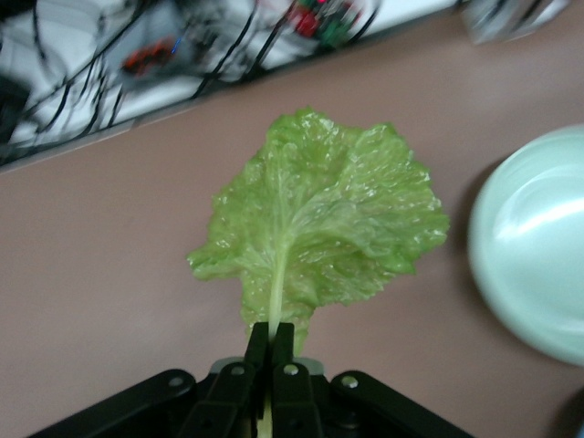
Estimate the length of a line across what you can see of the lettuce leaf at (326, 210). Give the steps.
Actual size: about 11.3 cm
Edge pixels: (242, 291), (402, 140)
Size in pixels = sqrt((402 - 242)^2 + (291 - 140)^2) = 220 px
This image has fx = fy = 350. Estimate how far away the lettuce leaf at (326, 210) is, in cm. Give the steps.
Distance from the camera = focal length * actual size / size in pixels = 350 * 11.3 / 220 = 18.0 cm
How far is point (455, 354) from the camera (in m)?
0.317
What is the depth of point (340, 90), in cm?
36.6
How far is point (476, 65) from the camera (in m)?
0.353
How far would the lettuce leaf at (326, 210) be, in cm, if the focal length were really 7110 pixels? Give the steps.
Distance from the camera = focal length * actual size / size in pixels = 7110 * 11.3 / 220 = 365.2 cm
